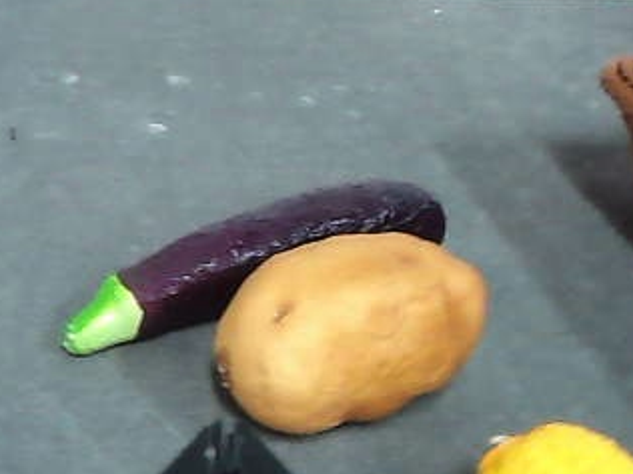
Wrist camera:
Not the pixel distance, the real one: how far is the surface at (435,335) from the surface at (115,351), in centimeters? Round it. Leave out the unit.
12
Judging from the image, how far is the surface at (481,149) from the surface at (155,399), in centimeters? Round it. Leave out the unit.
28
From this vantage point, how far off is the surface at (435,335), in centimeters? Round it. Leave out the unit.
29
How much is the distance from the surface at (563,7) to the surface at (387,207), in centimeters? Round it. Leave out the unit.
47
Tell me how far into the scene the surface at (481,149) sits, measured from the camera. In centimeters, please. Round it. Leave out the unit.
52
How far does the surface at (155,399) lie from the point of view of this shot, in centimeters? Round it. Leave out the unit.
31
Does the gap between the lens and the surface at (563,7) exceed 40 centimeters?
yes
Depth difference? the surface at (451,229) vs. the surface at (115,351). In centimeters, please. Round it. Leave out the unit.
11
